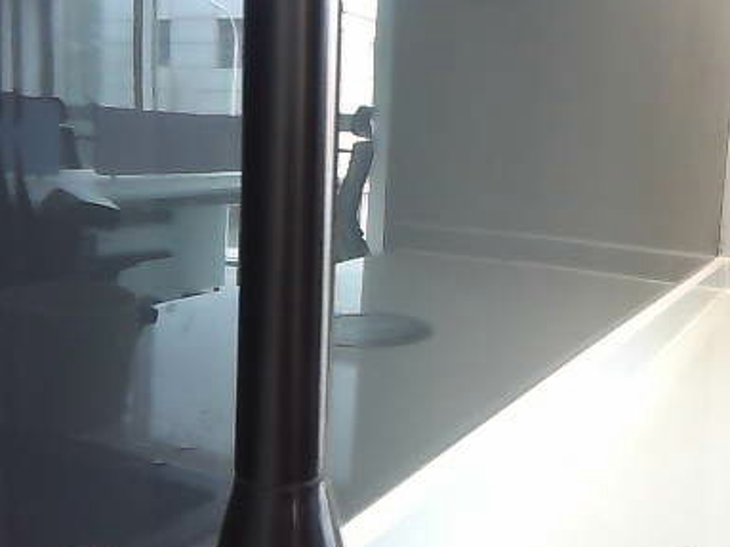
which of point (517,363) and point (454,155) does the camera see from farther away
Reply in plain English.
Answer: The farther one is point (517,363).
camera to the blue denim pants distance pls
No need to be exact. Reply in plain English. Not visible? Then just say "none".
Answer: none
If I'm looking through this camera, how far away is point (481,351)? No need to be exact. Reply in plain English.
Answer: 549 millimetres from the camera.
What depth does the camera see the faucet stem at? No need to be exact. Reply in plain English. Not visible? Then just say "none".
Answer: Roughly 214 millimetres from the viewpoint.
